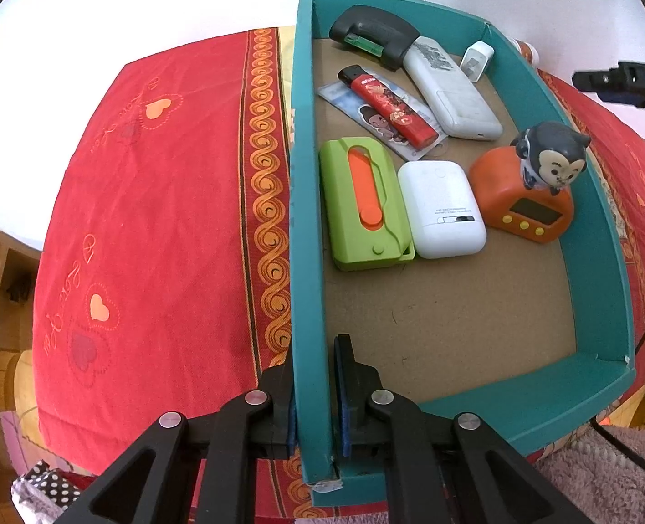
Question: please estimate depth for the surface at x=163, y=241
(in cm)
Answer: 14.3 cm.

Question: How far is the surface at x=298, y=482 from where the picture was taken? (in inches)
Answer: 4.2 in.

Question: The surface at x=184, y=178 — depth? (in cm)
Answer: 15.5 cm.

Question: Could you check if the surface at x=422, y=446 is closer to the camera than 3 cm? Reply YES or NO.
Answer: NO.

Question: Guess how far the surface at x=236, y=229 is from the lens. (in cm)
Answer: 14.5 cm.

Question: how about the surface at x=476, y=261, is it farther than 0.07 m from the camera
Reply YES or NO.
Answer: YES.

